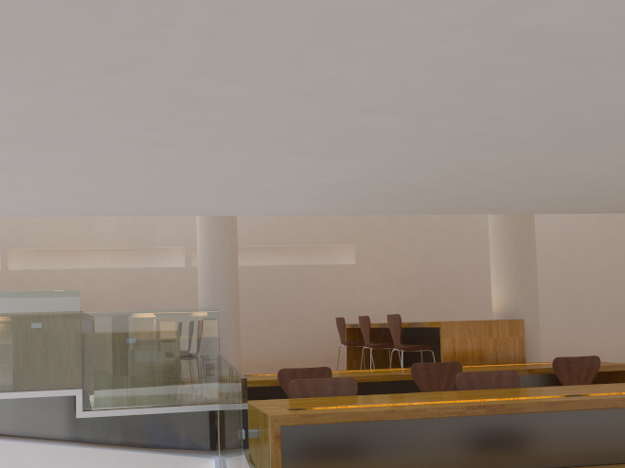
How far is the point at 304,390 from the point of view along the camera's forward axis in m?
4.58

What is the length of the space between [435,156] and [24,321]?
5668 mm

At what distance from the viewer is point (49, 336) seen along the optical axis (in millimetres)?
6362

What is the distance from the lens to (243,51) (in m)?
0.74

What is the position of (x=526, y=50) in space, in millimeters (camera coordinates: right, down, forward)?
(190, -163, 767)

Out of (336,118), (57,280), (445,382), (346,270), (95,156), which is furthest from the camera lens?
(346,270)

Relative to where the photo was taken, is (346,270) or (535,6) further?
(346,270)

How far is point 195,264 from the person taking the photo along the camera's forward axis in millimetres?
10647

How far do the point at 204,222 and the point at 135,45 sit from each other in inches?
315

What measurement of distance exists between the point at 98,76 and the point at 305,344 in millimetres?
9962

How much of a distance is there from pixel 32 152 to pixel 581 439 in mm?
3460

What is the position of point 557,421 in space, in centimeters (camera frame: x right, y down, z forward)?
(114, 88, 394)

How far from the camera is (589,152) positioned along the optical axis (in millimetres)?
1254

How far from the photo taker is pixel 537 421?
392 cm

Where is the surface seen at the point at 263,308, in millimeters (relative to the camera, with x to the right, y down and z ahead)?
(-617, 946, 10557)

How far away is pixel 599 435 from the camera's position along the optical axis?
3.98 m

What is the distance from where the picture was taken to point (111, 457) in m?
6.36

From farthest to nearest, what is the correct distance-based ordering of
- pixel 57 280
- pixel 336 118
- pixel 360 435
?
pixel 57 280
pixel 360 435
pixel 336 118

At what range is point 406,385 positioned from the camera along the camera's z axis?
7015 millimetres

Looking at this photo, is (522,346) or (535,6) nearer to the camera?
(535,6)

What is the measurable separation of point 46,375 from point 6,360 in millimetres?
323

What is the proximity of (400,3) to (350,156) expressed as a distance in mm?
574

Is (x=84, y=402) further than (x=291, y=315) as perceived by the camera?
No
